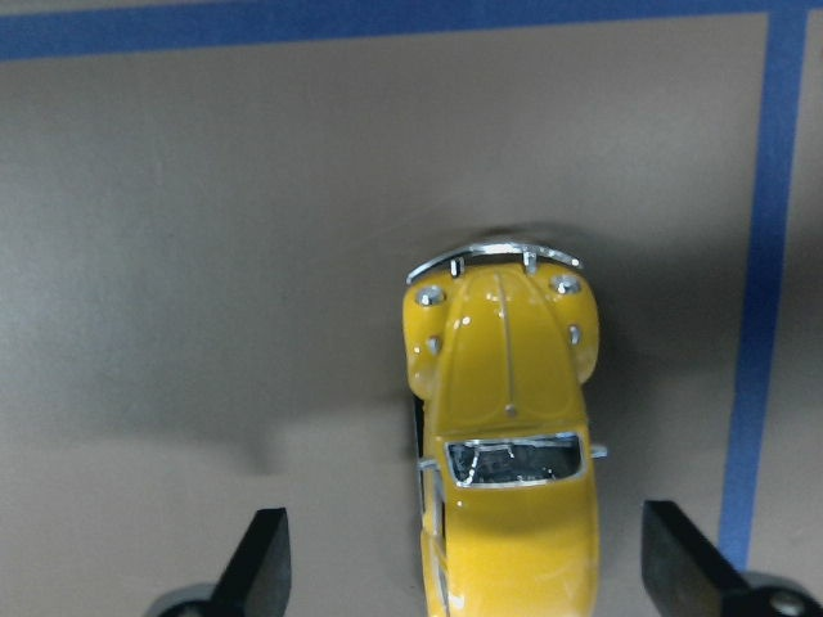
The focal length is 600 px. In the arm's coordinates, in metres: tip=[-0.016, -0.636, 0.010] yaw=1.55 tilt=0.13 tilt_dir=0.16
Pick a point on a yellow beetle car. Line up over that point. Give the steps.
Yellow beetle car: at (502, 330)
Where the gripper would land: (461, 524)
Gap right in the picture ≈ 0.009 m
Gap up in the picture ≈ 0.055 m
Picture right, in the arm's axes = (cos(yaw), sin(yaw)) = (cos(1.55), sin(1.55)) = (0.021, 1.000)
Picture up, in the arm's axes = (-sin(yaw), cos(yaw)) = (-1.000, 0.021)
Move = gap right * picture right + gap up * picture up = 0.009 * (0.021, 1.000) + 0.055 * (-1.000, 0.021) = (-0.055, 0.010) m
Goal = tip + move = (-0.016, -0.636) + (-0.055, 0.010) = (-0.071, -0.626) m
Length of the move = sqrt((-0.055)^2 + 0.010^2) = 0.056 m
Lined up before the move (within 0.02 m)? 0.056 >= 0.02, so no
